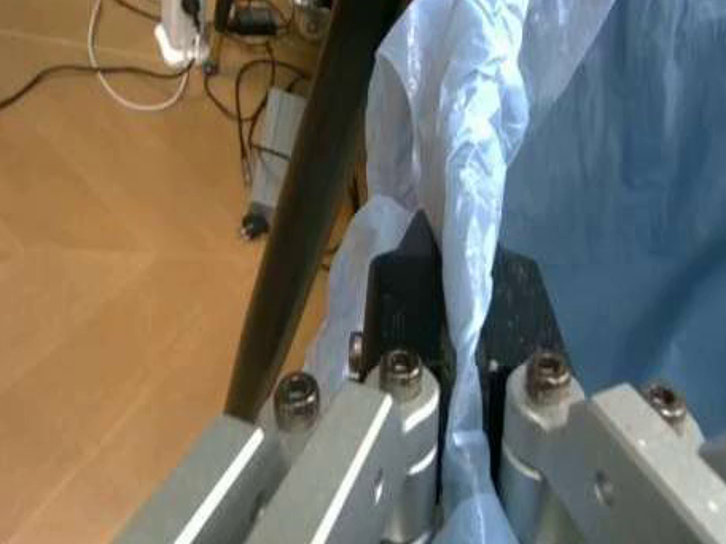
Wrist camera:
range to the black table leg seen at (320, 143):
0.35m
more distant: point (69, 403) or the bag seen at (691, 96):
Point (69, 403)
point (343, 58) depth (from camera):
0.31m
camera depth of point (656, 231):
0.19m
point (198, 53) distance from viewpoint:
1.14m
